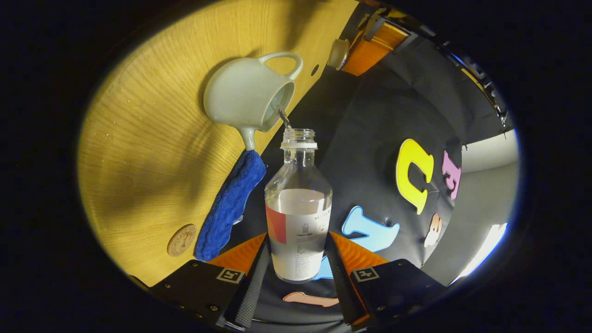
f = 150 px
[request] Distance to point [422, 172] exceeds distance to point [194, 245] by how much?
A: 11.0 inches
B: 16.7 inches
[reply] A: 11.0 inches
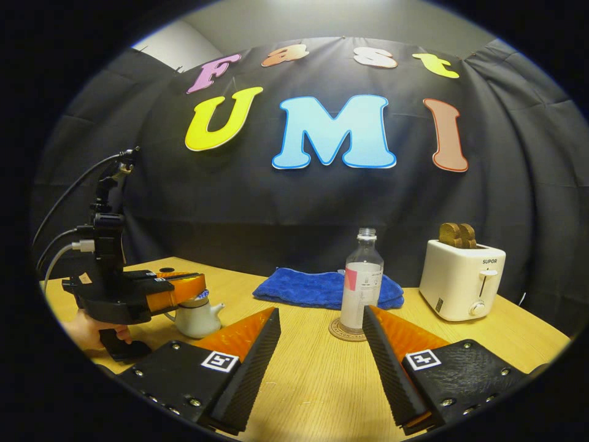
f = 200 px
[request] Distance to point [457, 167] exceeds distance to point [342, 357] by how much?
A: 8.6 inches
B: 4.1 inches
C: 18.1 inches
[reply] A: 8.6 inches
